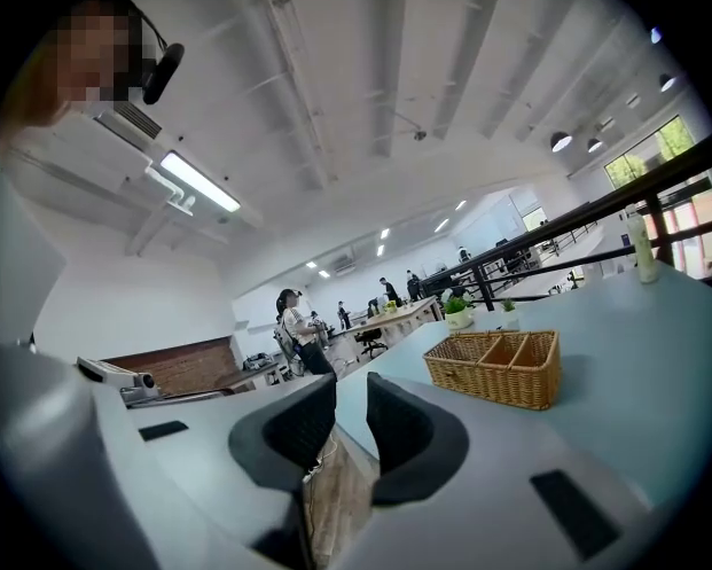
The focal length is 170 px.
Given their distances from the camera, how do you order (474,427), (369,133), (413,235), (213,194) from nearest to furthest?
1. (474,427)
2. (213,194)
3. (369,133)
4. (413,235)

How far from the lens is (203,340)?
83.86 inches

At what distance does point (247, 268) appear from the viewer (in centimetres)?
301.2

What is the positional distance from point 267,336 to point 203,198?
3.202 m

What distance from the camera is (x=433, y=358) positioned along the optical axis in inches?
15.28

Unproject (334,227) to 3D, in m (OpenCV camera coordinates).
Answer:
(-0.384, -1.016, 2.976)

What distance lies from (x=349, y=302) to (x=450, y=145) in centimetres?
492.8

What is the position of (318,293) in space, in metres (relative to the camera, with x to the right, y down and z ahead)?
(-1.203, 0.255, 5.425)

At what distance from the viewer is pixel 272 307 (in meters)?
4.422

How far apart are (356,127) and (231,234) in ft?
9.687

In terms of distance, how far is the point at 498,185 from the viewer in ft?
9.519

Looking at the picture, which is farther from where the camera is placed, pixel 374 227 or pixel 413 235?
pixel 413 235

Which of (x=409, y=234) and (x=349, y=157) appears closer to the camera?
(x=349, y=157)

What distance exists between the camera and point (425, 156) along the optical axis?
119.42 inches

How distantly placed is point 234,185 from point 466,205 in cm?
596.7

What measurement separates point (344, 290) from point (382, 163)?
3595mm

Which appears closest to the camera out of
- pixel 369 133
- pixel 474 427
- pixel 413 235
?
pixel 474 427

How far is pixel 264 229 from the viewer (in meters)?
3.063

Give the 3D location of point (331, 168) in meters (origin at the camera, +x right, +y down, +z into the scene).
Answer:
(-0.414, -2.043, 2.693)

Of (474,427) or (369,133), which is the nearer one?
(474,427)

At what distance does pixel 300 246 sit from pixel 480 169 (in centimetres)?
416.6

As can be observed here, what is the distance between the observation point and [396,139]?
2.645 metres

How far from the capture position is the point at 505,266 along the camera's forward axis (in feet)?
9.967
